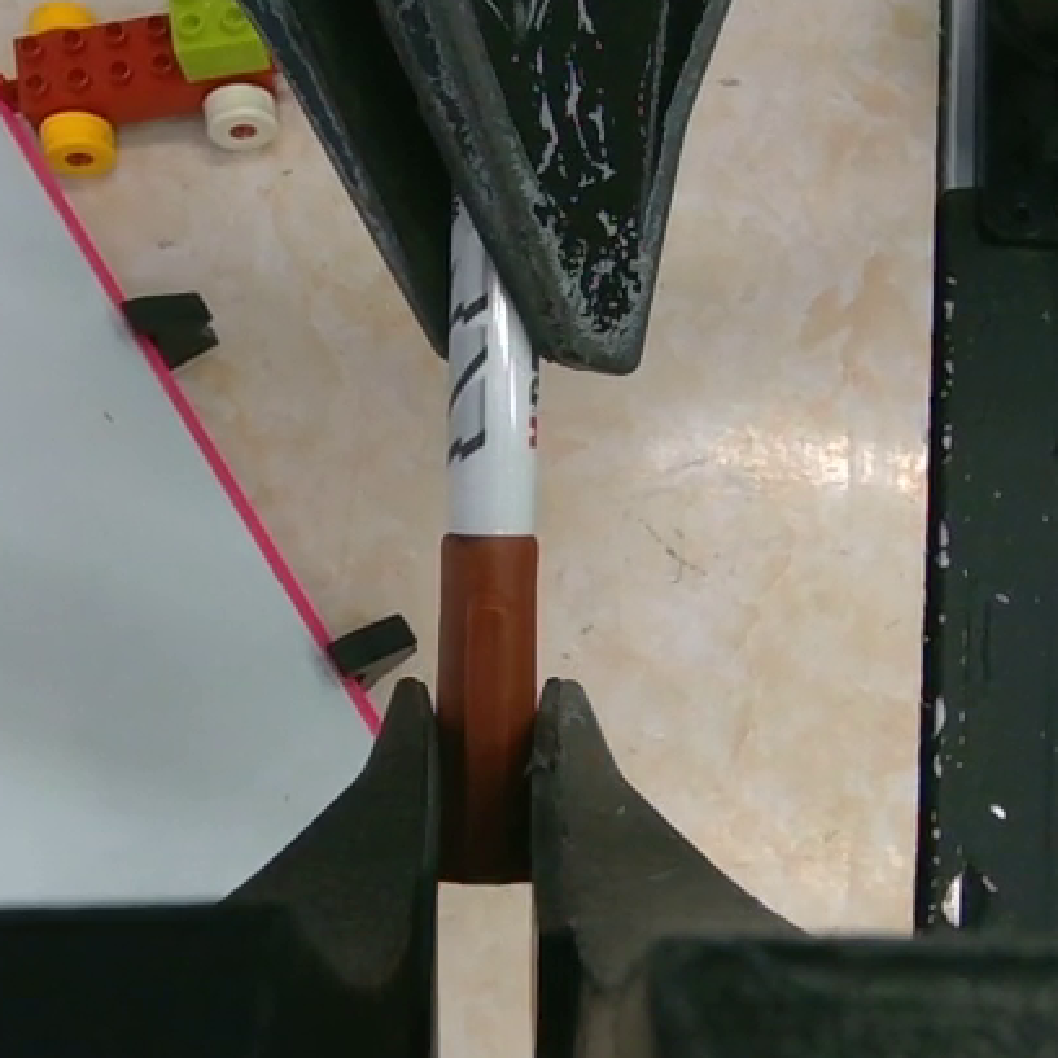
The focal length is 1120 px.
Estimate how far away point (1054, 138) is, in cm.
43.5
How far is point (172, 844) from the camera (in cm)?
30.3
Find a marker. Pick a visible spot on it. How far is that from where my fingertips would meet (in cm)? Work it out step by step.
Where the fingertips would meet: pixel (498, 708), depth: about 14.9 cm
Marker: pixel (491, 548), depth: about 12.4 cm
Ahead = object depth - fingertip depth = 12.4 - 14.9 = -2.5 cm
Right of the fingertips: about -0.1 cm
Down from the fingertips: about -2.1 cm
Total distance = sqrt(ahead^2 + right^2 + down^2) = sqrt((-2.5)^2 + (-0.1)^2 + (-2.1)^2) = 3.3 cm
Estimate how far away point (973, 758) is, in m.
0.406
